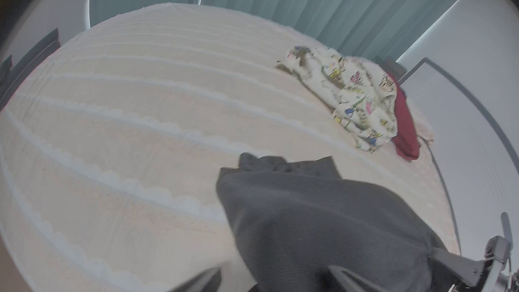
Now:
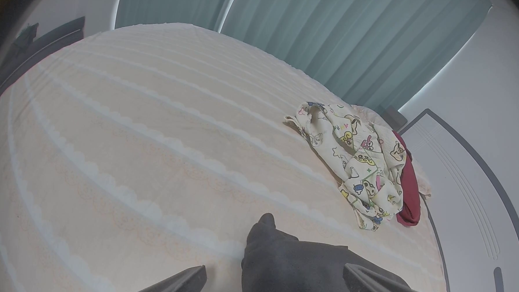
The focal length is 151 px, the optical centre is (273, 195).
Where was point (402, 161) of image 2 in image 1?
[392, 92]
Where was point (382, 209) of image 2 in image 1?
[375, 130]
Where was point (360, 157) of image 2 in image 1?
[349, 88]
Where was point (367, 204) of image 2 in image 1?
[360, 125]
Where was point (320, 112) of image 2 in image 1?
[307, 54]
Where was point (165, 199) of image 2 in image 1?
[182, 119]
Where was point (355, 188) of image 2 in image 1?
[346, 111]
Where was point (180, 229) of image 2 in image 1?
[196, 136]
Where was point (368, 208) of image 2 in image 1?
[362, 130]
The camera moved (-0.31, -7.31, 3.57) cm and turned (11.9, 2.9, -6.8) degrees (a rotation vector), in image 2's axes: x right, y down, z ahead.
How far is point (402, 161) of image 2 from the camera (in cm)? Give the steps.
Match in image 1: (392, 92)
Lens distortion: too large to triangulate
Depth by eye ≈ 27.2 cm
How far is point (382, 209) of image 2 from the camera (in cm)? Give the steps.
Match in image 1: (375, 130)
Lens distortion: too large to triangulate
Depth by eye ≈ 23.8 cm
